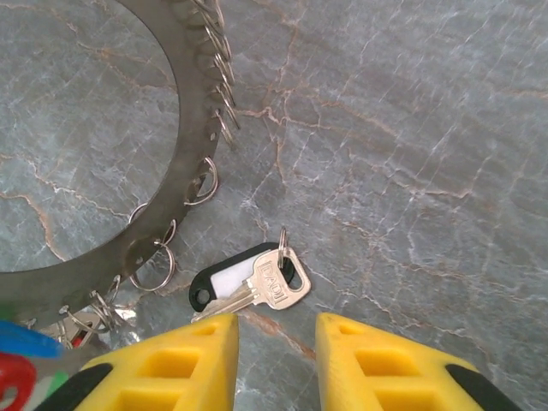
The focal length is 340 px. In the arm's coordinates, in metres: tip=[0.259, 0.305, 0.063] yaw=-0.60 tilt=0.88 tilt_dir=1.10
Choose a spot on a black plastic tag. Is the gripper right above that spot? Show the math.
Black plastic tag: at (202, 284)
Where the gripper would land: (296, 335)
Error right in the image ~ -0.041 m
Error up in the image ~ 0.021 m
Image right, in the arm's axes = (cos(yaw), sin(yaw)) = (cos(-0.60), sin(-0.60)) = (0.825, -0.565)
Image up, in the arm's axes = (-sin(yaw), cos(yaw)) = (0.565, 0.825)
Move = error right * image right + error up * image up = -0.041 * (0.825, -0.565) + 0.021 * (0.565, 0.825) = (-0.022, 0.040) m
New position = tip + move = (0.259, 0.305) + (-0.022, 0.040) = (0.237, 0.345) m
Length of the move = sqrt((-0.022)**2 + 0.040**2) = 0.046 m
Lined up (within 0.02 m)? 0.046 >= 0.02, so no
